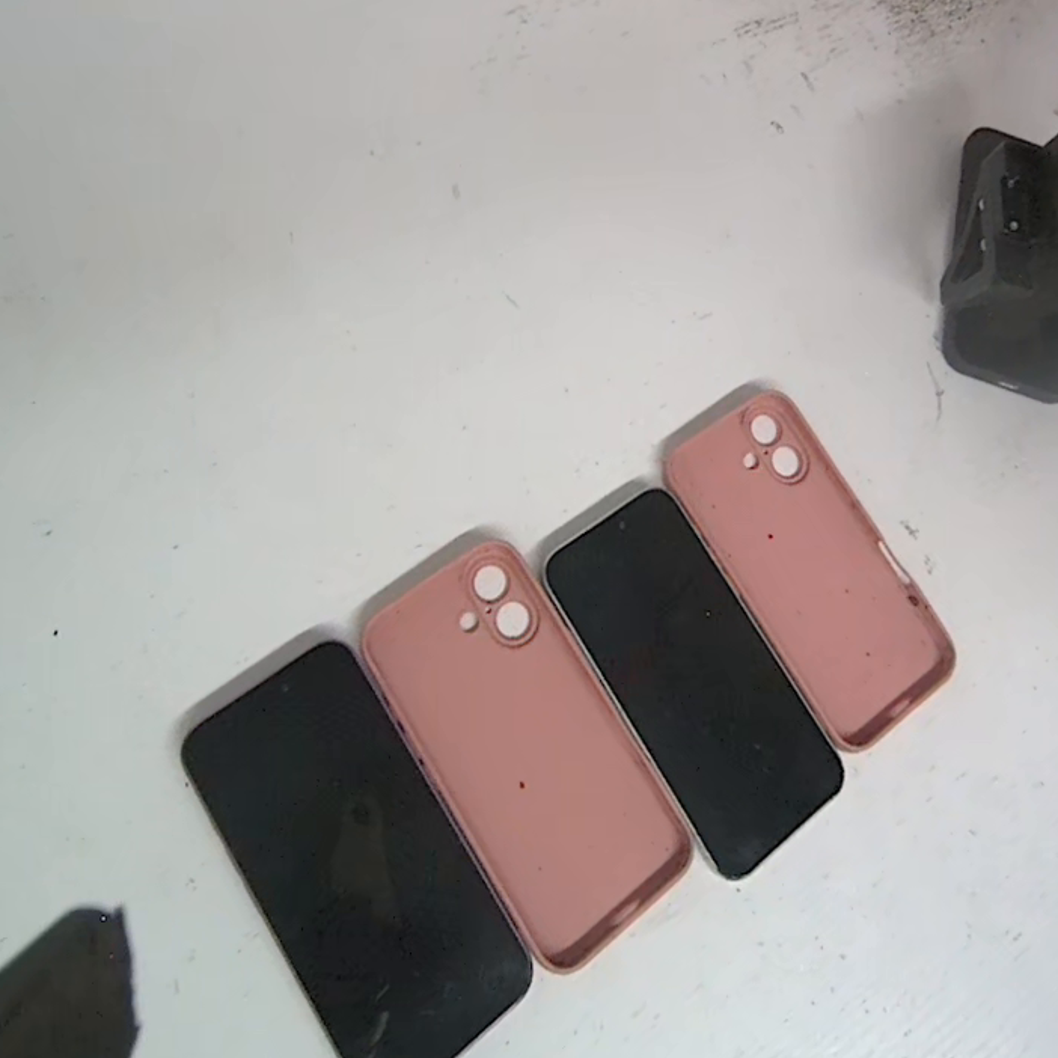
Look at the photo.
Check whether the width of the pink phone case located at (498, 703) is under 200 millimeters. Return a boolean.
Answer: true
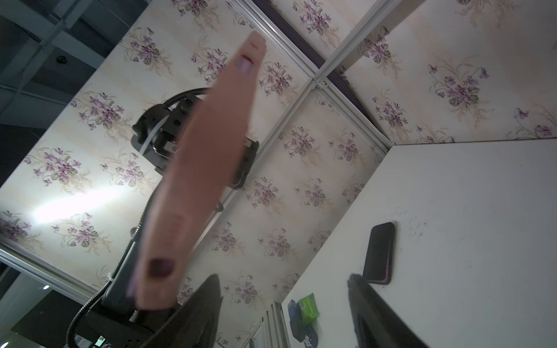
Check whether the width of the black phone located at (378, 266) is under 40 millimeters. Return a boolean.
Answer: false
